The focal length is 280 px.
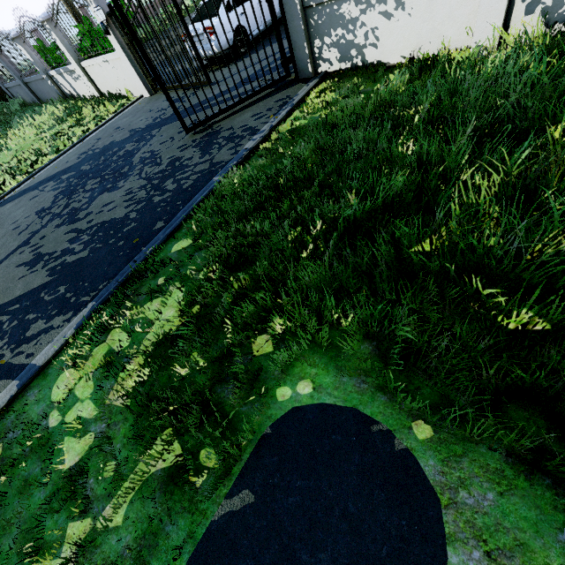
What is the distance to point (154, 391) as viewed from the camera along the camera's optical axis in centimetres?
262

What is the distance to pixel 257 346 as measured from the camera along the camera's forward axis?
2.57 metres

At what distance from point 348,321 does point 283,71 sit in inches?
280

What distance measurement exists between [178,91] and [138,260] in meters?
7.36

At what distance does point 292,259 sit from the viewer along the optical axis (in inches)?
120

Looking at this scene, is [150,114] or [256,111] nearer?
[256,111]

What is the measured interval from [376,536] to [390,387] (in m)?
0.85

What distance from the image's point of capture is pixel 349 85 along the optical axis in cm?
522

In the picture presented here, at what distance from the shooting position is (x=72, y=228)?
524cm

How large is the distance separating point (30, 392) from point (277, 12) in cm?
1226

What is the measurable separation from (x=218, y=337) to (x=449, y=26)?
5905mm

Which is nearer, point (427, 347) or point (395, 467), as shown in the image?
point (395, 467)

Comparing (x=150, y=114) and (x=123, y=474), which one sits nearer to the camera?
(x=123, y=474)

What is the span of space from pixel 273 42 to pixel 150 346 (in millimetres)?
9907

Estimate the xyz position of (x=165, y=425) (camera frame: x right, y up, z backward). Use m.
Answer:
(-0.96, -1.18, -2.33)

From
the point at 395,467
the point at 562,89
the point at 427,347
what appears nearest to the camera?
the point at 395,467

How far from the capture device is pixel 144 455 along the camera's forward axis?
7.46 ft

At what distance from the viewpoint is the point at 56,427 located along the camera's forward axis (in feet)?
8.91

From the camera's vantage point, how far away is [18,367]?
3469 mm

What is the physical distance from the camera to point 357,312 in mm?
2281

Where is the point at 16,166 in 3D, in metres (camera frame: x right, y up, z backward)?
(-8.30, 3.62, -8.81)

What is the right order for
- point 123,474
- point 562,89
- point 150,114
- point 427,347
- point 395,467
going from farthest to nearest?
point 150,114, point 562,89, point 123,474, point 427,347, point 395,467

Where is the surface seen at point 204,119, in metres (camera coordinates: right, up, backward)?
(-1.68, 3.50, -6.07)
